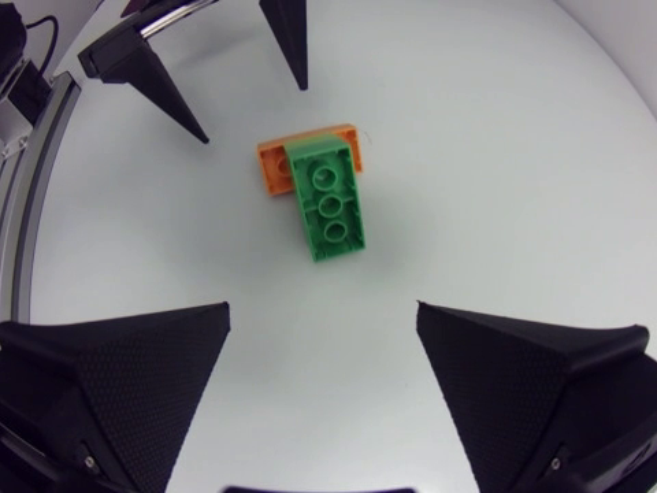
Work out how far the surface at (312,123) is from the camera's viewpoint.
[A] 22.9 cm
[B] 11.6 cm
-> [A]
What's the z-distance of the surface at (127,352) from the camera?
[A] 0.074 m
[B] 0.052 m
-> [B]
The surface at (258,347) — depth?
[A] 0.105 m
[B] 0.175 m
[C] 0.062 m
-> [B]
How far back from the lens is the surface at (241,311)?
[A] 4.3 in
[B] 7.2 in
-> [B]
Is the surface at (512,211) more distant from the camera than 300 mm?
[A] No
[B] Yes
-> [A]
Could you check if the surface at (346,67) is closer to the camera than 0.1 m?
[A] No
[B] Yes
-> [A]
